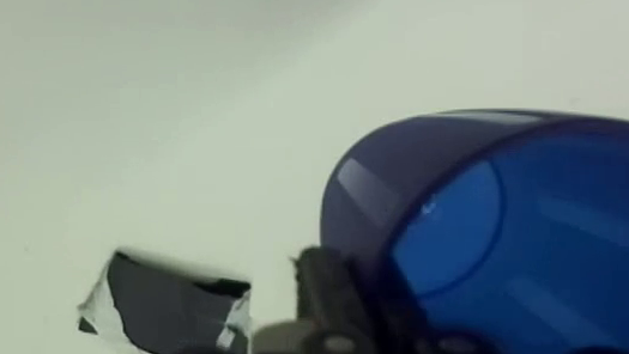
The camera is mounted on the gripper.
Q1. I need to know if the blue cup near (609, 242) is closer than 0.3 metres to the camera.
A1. Yes.

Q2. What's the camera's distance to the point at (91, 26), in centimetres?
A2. 32.5

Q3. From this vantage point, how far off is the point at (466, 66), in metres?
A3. 0.343

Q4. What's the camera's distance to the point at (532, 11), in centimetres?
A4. 33.1

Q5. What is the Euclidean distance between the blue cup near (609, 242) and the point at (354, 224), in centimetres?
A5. 5.6

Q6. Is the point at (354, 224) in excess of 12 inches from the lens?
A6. No.

